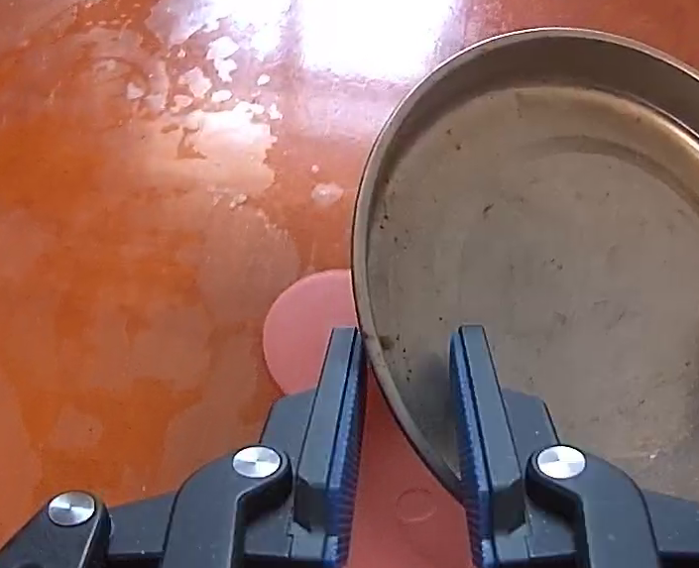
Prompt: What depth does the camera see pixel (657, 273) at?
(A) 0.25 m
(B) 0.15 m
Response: B

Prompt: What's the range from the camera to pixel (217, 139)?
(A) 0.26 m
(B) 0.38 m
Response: A

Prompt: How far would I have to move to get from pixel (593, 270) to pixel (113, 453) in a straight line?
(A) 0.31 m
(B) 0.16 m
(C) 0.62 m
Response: B

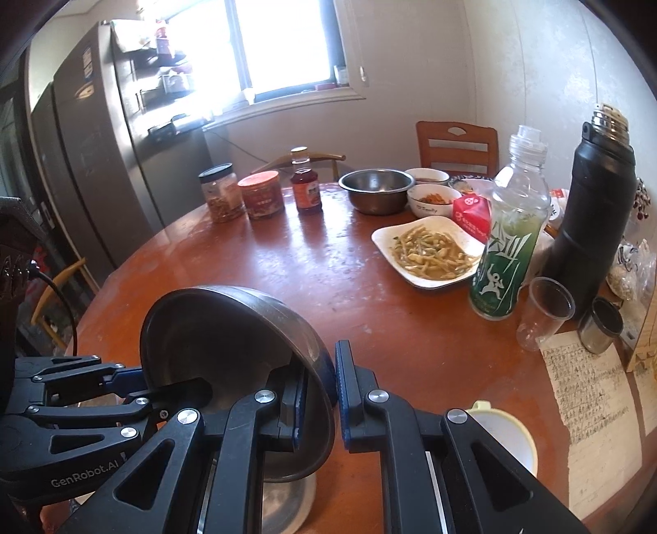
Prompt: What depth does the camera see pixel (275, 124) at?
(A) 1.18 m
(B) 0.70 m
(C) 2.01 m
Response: A

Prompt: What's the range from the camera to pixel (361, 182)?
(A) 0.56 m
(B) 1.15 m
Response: A

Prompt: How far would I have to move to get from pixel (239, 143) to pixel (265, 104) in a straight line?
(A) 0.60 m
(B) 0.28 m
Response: B

